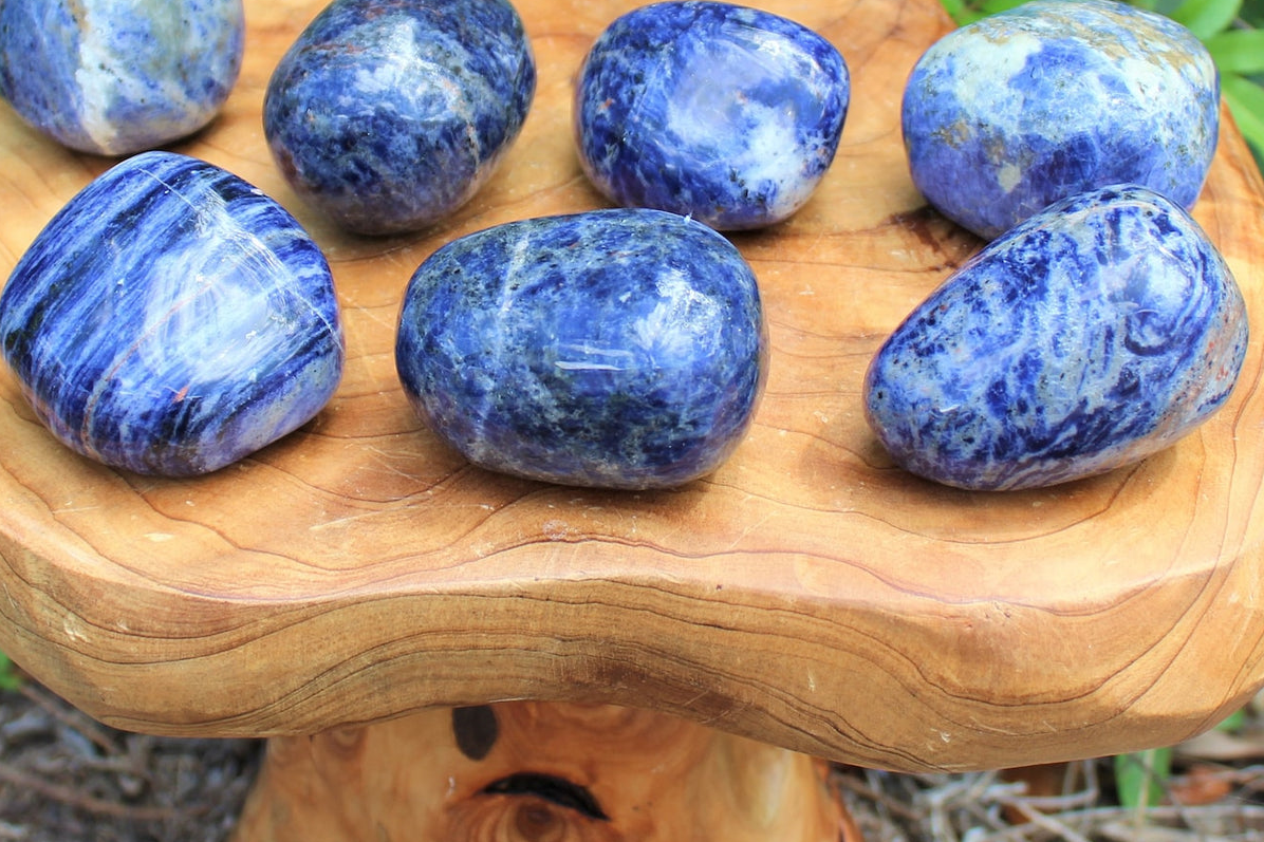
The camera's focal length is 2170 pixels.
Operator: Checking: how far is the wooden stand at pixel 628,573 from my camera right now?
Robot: Close to 15 inches.
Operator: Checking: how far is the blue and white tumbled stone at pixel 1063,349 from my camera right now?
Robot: Close to 15 inches.
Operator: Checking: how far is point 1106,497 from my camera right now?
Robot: Close to 15 inches.
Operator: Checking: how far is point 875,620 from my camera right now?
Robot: Close to 14 inches.
